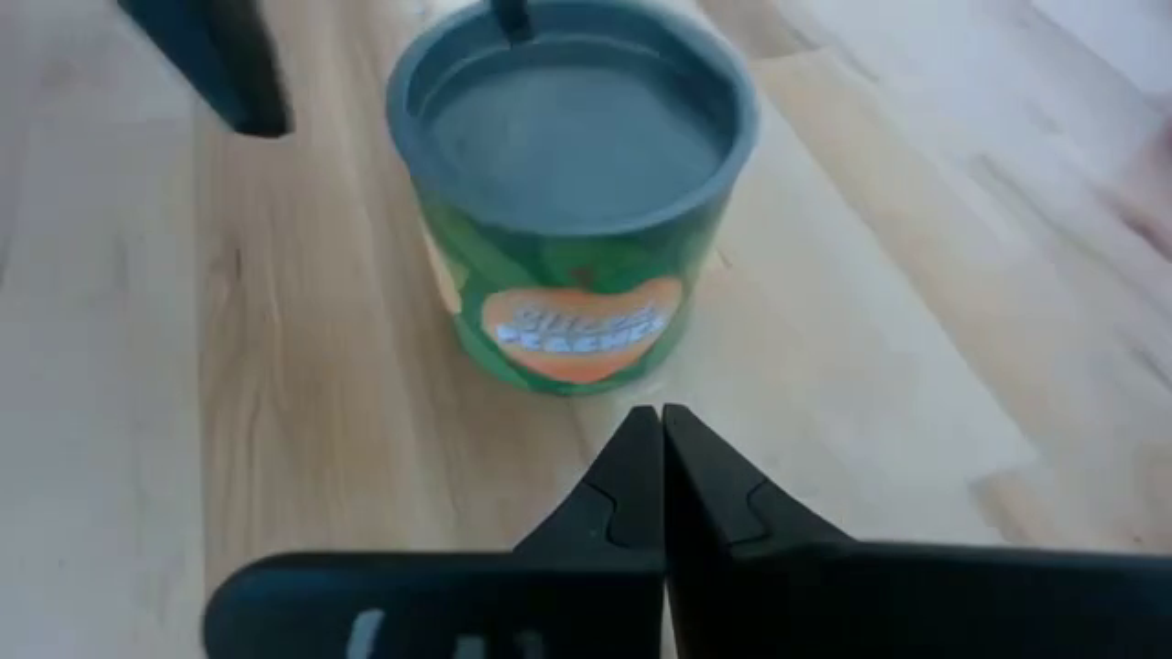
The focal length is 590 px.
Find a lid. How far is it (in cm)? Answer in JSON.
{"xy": [575, 129], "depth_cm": 10.9}
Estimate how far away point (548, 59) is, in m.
0.118
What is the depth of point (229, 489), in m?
0.126
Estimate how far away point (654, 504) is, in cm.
6.9
